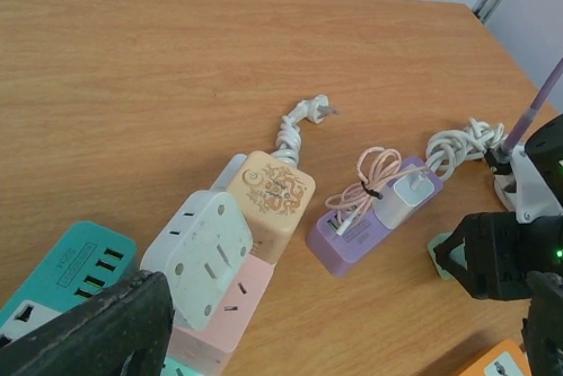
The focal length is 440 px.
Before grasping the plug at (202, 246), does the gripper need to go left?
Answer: Yep
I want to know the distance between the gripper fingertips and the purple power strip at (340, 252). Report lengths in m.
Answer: The distance separating the purple power strip at (340, 252) from the fingertips is 0.283 m.
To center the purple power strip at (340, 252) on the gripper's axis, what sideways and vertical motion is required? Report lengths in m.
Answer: In the end effector's frame, pointing the fingers straight at the purple power strip at (340, 252) calls for a shift of 0.006 m to the left and 0.174 m down.
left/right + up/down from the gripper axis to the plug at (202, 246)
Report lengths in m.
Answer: Aligning the claw with the plug at (202, 246) in the tool frame takes 0.075 m to the left and 0.076 m down.
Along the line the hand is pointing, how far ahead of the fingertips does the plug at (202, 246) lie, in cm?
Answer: To be level with the plug at (202, 246), the gripper must still advance 10.9 cm.
